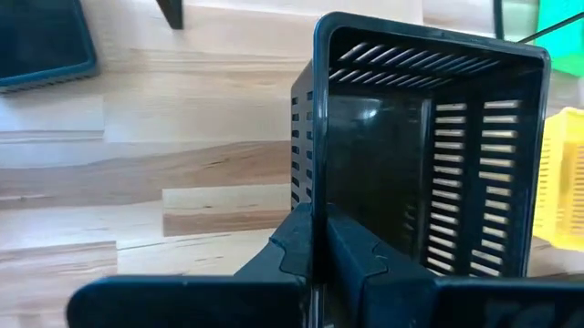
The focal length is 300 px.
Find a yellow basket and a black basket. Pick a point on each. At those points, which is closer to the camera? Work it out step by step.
Yellow basket: pixel (557, 167), depth ≈ 31.9 cm
Black basket: pixel (418, 97), depth ≈ 19.9 cm
Depths: 19.9 < 31.9
Closer: black basket
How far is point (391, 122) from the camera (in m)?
0.194
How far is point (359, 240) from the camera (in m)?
0.074
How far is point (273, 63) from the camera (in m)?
0.306
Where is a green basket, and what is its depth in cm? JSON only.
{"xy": [562, 42], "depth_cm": 35.3}
